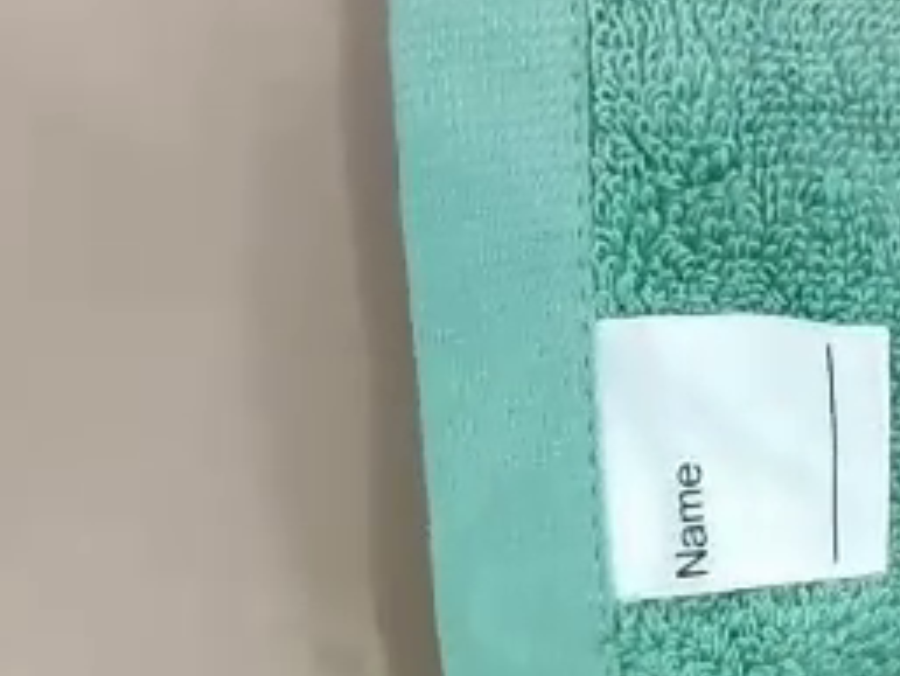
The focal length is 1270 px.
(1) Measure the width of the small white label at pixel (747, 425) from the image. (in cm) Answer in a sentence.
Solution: The small white label at pixel (747, 425) measures 3.1 centimetres across.
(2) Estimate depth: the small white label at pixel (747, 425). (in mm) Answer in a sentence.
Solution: The distance between the lens and the small white label at pixel (747, 425) is 137 millimetres.
